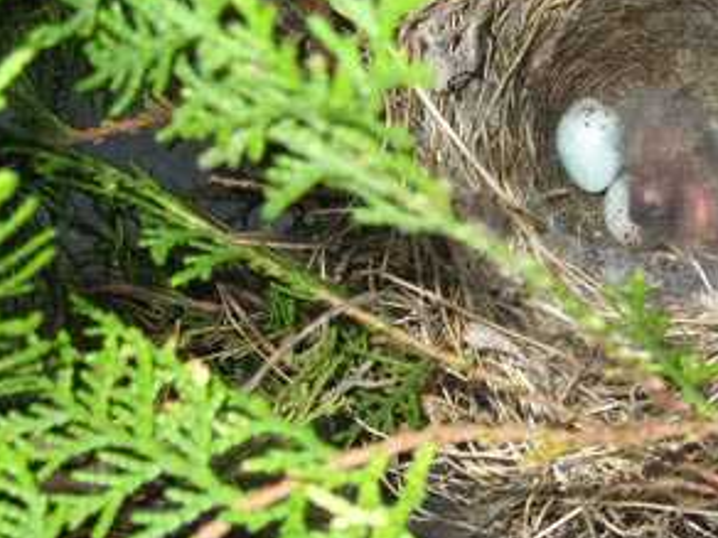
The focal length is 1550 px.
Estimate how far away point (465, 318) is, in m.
0.231
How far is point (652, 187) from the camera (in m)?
0.303
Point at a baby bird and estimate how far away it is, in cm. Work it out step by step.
Location: (677, 173)
Endpoints: (645, 92), (704, 249)
Size in pixels = sqrt((704 - 645)^2 + (249 - 92)^2) = 168 px
Physical size ≈ 3.3 cm
Depth = focal length * physical size / size in pixels = 1550 * 3.3 / 168 = 30.4 cm
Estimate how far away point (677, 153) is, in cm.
30.6
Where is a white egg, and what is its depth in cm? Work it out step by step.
Location: (591, 143)
Endpoints: (583, 99), (596, 190)
Size in pixels = sqrt((596 - 583)^2 + (190 - 99)^2) = 92 px
Physical size ≈ 1.7 cm
Depth = focal length * physical size / size in pixels = 1550 * 1.7 / 92 = 28.6 cm
